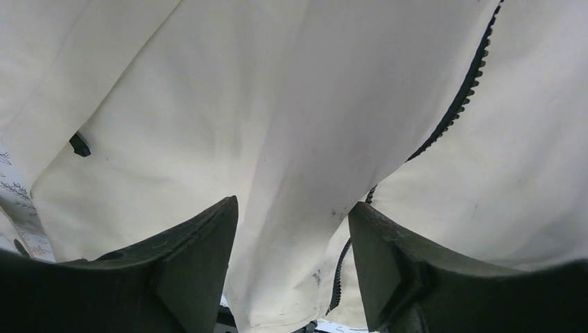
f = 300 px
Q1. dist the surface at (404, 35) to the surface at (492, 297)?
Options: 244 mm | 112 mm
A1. 112 mm

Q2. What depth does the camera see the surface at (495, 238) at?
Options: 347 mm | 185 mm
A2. 185 mm

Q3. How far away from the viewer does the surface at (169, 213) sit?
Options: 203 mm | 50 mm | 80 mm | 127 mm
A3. 203 mm

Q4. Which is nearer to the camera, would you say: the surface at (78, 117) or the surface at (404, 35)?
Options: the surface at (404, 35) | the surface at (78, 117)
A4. the surface at (404, 35)

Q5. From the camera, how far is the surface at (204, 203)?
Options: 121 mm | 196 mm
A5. 196 mm

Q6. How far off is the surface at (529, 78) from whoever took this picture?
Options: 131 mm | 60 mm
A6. 131 mm

